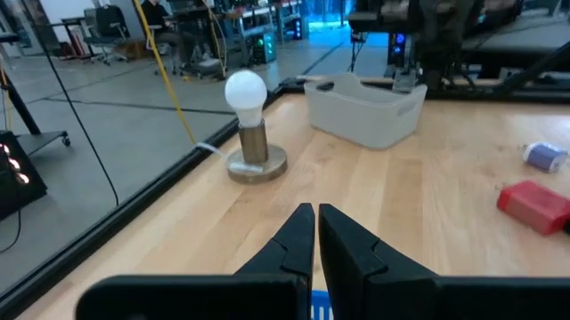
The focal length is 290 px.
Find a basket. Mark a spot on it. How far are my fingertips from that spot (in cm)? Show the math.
Where the fingertips would meet: at (314, 213), depth ≈ 11.0 cm
Basket: at (369, 115), depth ≈ 46.5 cm
Forward = object depth - fingertip depth = 46.5 - 11.0 = 35.5 cm
Right of the fingertips ≈ 12.2 cm
Down from the fingertips ≈ -9.6 cm
Total distance = √(forward² + right² + down²) = √(35.5² + 12.2² + (-9.6)²) = 38.7 cm
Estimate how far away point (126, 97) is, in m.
3.802
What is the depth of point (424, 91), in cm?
49.0
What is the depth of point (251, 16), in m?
4.442
